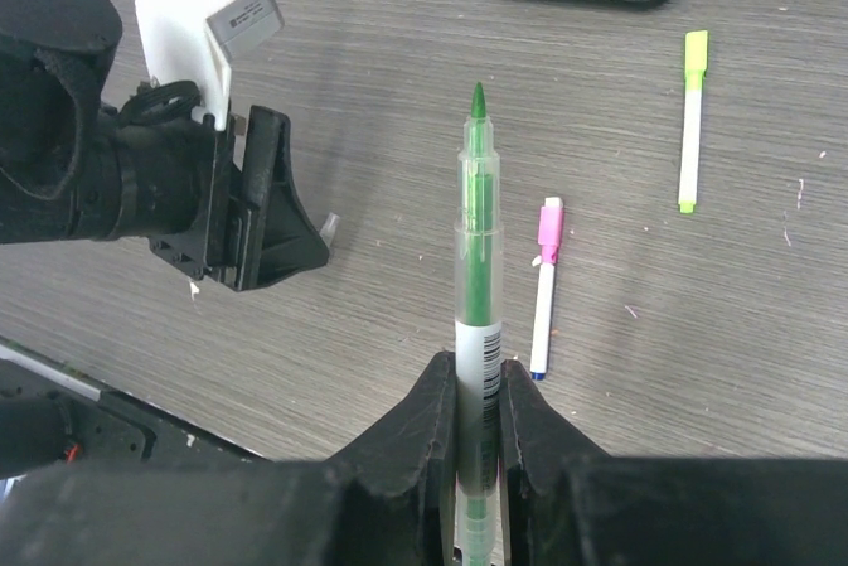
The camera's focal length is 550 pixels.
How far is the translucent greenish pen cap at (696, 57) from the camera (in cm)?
32.1
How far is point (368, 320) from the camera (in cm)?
38.1
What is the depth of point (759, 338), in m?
0.30
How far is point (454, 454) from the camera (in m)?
0.12
